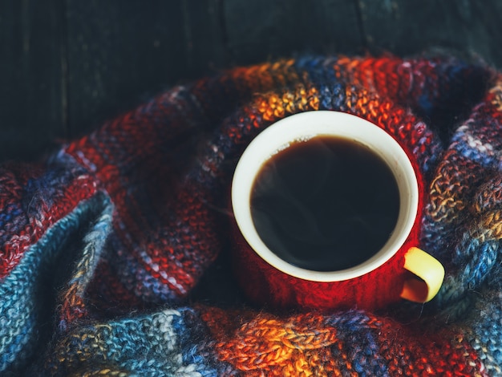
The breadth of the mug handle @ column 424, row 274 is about 0.7 inches.
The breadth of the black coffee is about 2.9 inches.
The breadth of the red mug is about 3.9 inches.
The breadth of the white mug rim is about 3.5 inches.
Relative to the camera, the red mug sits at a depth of 16.9 inches.
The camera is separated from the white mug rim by 18.1 inches.
